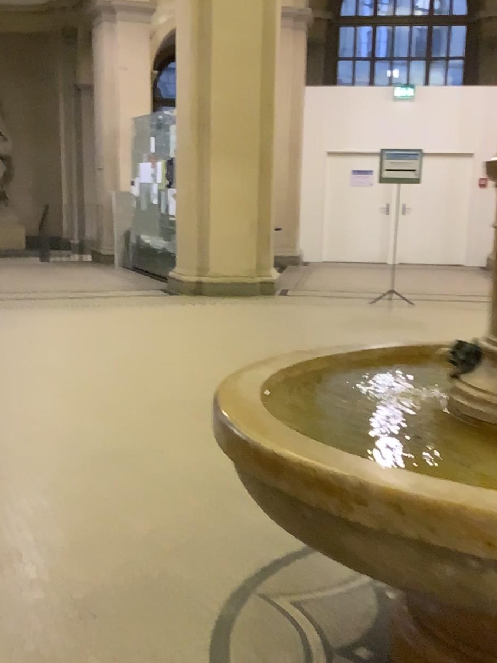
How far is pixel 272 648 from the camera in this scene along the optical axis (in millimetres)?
2579

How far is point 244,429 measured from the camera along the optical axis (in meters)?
2.08

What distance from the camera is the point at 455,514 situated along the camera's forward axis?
1.61 m

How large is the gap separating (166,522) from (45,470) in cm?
86

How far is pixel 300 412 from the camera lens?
100 inches

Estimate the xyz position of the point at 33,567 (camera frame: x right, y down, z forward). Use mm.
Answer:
(-778, 852, 3086)

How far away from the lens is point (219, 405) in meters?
2.31

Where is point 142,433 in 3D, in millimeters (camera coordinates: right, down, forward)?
(-575, 553, 4663)

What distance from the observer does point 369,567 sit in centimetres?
184

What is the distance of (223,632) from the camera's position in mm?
2359

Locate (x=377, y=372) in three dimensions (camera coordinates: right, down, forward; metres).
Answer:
(0.46, 0.15, 3.07)

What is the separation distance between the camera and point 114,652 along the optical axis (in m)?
2.53

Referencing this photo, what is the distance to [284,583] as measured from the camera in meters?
3.00
